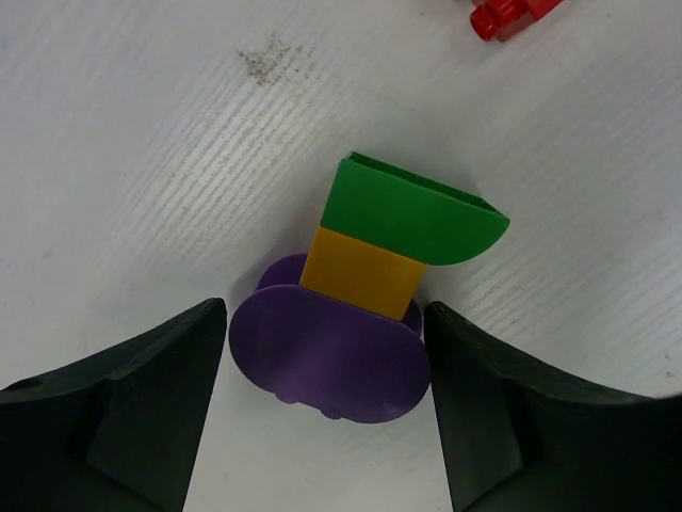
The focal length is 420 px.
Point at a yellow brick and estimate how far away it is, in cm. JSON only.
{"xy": [360, 274], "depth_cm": 11.6}
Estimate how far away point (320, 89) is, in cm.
13.1
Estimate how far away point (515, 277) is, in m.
0.14
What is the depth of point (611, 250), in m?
0.14
